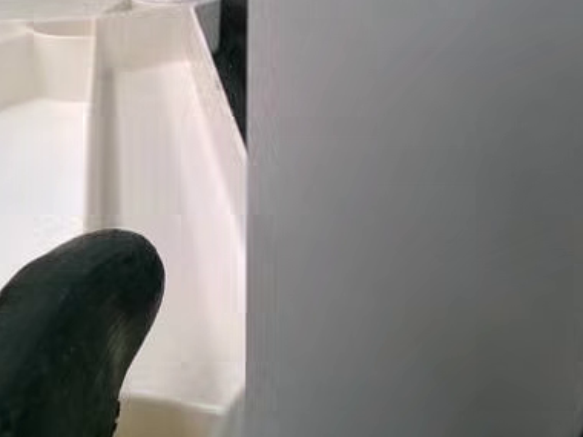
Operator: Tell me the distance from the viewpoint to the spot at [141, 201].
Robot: The spot at [141, 201] is at a depth of 9.7in.
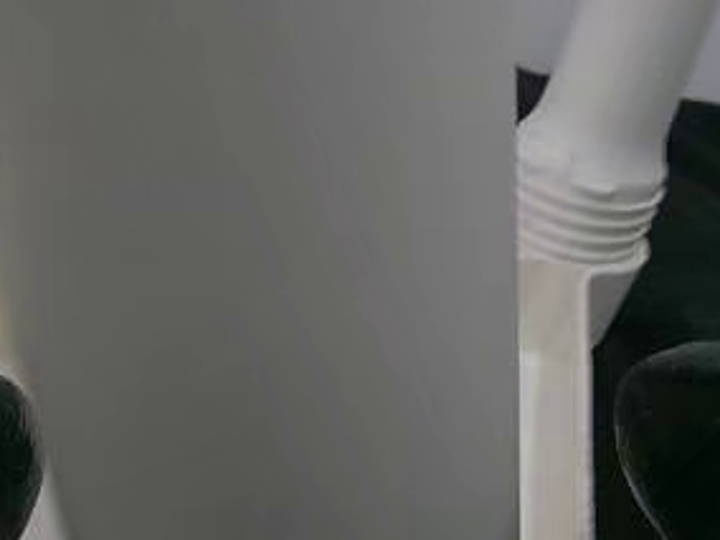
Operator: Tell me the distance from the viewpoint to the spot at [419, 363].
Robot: The spot at [419, 363] is at a depth of 3.0in.
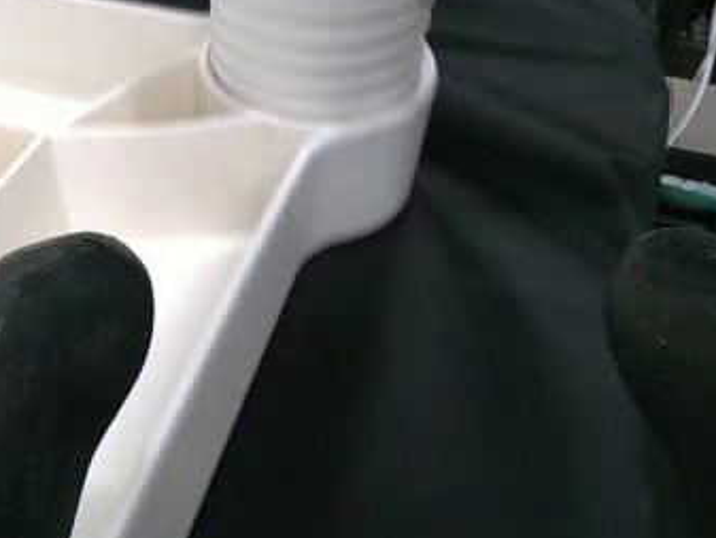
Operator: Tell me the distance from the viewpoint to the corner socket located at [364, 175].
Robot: The corner socket located at [364, 175] is at a depth of 8.0in.
